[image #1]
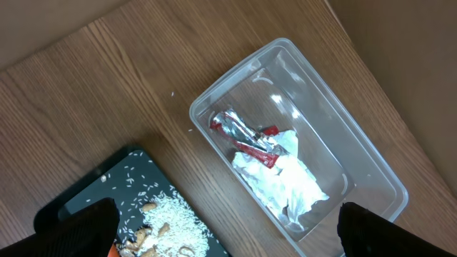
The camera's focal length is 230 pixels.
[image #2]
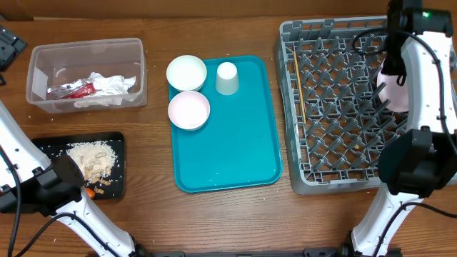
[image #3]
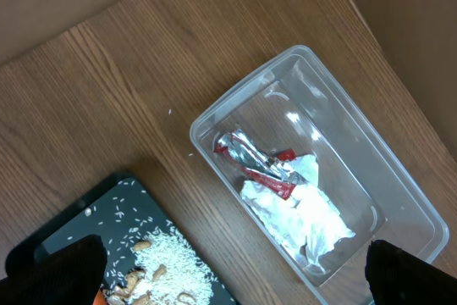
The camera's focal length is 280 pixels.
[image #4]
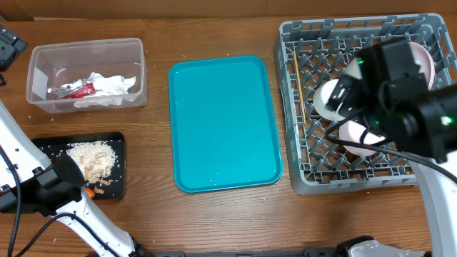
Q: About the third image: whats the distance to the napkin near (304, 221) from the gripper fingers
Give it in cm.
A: 33.1
